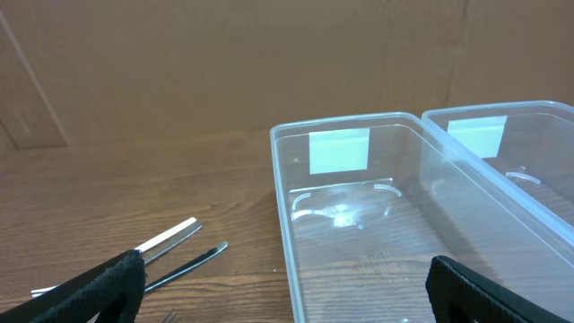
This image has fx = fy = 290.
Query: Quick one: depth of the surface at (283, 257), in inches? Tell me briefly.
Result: The surface at (283, 257) sits 12.2 inches from the camera.
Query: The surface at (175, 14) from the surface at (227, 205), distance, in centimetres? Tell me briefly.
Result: The distance separating the surface at (175, 14) and the surface at (227, 205) is roughly 35.3 centimetres.
